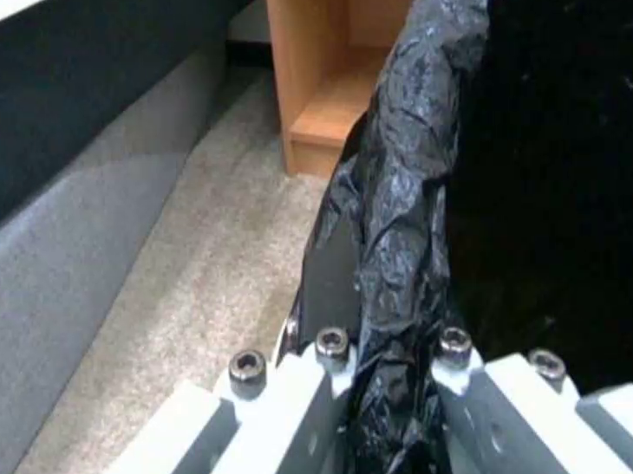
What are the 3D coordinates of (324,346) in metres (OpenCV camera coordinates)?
(0.002, 0.018, 0.090)

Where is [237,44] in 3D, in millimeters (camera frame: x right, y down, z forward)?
(-198, -363, 1064)

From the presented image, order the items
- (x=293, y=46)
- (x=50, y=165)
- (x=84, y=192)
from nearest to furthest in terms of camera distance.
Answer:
(x=50, y=165) < (x=84, y=192) < (x=293, y=46)

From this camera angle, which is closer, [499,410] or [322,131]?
[499,410]

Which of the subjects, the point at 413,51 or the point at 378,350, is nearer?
the point at 378,350

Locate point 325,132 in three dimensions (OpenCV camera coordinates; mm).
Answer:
(16, -130, 700)

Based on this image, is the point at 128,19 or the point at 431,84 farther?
the point at 128,19

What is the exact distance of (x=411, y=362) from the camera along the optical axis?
0.090 metres

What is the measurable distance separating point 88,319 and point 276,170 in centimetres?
35.9

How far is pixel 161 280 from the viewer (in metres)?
0.616

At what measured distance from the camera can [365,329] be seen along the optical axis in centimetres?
9.2

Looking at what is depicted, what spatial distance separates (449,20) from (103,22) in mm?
455

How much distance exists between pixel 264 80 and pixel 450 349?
0.983m

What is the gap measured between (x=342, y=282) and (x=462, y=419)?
36 mm

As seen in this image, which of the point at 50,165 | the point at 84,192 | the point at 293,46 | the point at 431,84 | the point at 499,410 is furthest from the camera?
the point at 293,46

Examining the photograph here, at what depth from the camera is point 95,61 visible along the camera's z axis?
1.538ft

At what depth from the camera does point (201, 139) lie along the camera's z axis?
2.824 feet

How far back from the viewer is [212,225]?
27.00 inches

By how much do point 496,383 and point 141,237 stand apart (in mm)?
656

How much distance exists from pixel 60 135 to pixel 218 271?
242 millimetres

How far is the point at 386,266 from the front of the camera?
9.6 centimetres

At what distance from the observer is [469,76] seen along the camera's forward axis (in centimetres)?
11.9

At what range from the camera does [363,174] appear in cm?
11.6
